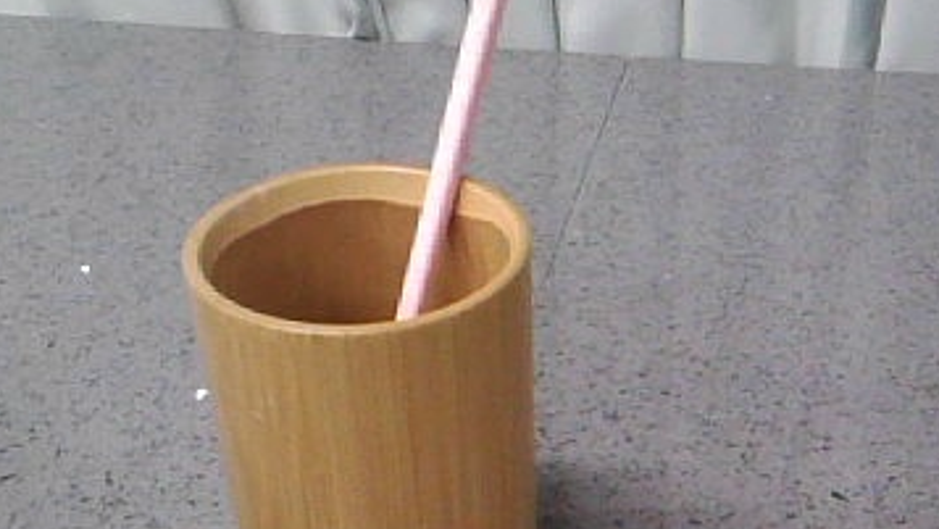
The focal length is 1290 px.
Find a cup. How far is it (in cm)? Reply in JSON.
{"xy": [374, 432], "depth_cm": 29.6}
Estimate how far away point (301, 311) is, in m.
0.351
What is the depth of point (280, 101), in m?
0.686
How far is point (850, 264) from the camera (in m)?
0.552
